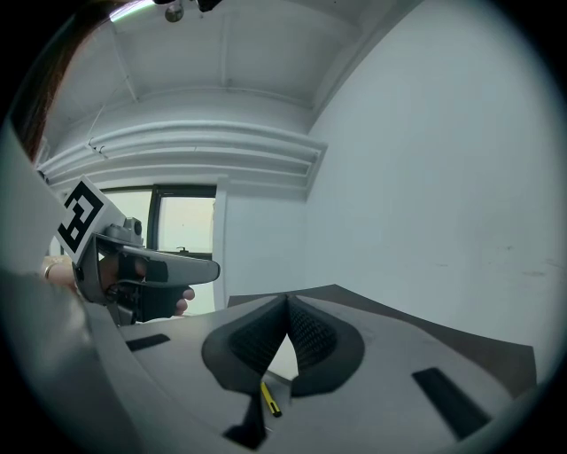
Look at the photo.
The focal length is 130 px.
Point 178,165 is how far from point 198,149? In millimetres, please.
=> 358
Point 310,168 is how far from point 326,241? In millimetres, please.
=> 951
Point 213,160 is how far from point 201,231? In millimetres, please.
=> 913
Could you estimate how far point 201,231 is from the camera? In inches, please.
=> 62.7
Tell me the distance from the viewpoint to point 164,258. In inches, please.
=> 4.0
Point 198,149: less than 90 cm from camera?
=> no
